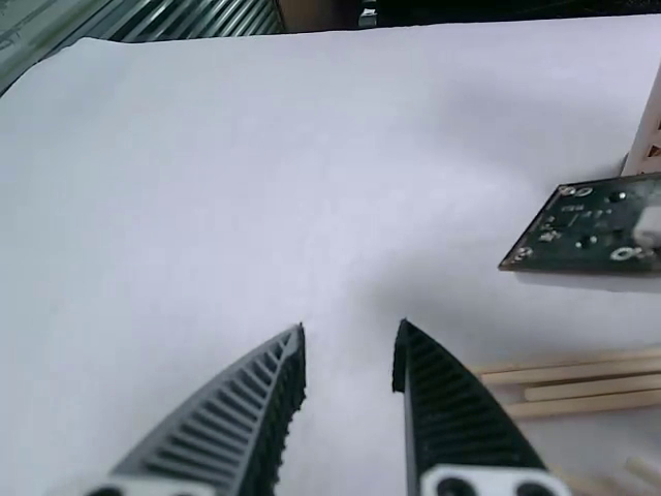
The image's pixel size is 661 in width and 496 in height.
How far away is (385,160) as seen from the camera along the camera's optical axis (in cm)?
31.2

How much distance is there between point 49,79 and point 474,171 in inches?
18.19

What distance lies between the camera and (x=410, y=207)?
0.281m

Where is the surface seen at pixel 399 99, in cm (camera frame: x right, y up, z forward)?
(5.2, 11.3, 35.4)

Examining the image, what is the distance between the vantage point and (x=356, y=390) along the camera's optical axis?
21.4 cm

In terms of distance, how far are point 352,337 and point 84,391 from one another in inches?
5.58

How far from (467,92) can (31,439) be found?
1.126 feet

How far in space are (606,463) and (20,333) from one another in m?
0.306

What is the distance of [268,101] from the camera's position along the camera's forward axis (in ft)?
1.270

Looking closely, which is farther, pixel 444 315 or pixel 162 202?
pixel 162 202

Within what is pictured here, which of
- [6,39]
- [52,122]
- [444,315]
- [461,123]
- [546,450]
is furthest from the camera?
[6,39]

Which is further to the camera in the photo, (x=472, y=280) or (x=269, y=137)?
(x=269, y=137)

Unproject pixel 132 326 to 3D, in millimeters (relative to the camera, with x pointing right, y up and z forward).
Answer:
(-111, -44, 263)

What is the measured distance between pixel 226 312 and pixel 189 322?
0.069ft

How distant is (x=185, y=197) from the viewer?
0.327 m

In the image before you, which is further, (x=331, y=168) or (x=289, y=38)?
(x=289, y=38)

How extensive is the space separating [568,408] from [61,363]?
0.828 ft

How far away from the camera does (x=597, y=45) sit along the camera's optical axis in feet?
1.143

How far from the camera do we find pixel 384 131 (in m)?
0.333

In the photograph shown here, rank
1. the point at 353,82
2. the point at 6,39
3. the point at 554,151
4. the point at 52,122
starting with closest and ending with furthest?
the point at 554,151 < the point at 353,82 < the point at 52,122 < the point at 6,39

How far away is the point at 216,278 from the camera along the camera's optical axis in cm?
27.4

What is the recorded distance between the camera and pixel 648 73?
31.8 cm

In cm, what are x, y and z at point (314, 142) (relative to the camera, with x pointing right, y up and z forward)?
(-1.2, 7.8, 34.0)
